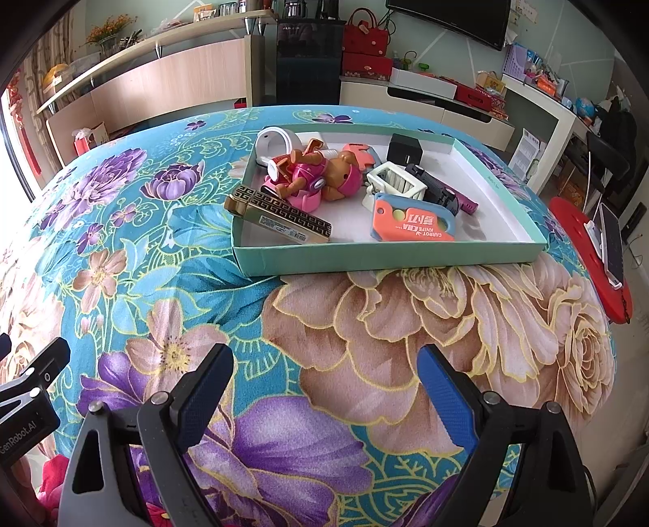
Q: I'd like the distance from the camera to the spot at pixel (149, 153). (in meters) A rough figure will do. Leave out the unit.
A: 0.30
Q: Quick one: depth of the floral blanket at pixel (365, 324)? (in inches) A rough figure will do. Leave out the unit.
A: 6
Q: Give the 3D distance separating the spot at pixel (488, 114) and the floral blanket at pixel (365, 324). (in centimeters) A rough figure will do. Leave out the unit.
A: 184
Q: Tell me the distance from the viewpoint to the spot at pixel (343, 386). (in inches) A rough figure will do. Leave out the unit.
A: 5
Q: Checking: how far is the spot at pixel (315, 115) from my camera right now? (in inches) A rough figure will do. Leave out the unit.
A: 14
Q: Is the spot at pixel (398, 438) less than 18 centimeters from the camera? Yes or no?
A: Yes
